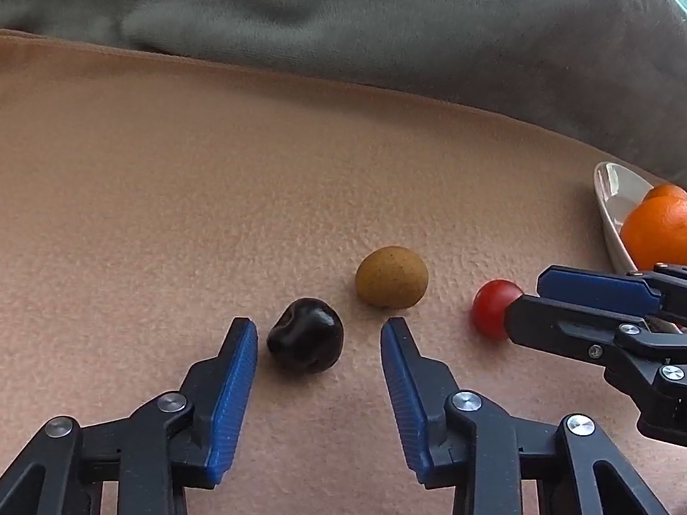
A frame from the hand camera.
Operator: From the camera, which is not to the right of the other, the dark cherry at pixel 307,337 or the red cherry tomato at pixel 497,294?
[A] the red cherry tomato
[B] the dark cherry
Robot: B
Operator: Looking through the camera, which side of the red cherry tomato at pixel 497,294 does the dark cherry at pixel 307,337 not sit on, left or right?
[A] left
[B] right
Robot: B
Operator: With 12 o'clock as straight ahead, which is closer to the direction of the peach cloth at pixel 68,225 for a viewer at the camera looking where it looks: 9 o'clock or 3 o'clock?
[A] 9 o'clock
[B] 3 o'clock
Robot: A
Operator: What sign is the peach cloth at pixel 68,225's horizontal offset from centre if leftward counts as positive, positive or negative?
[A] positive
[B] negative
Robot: A
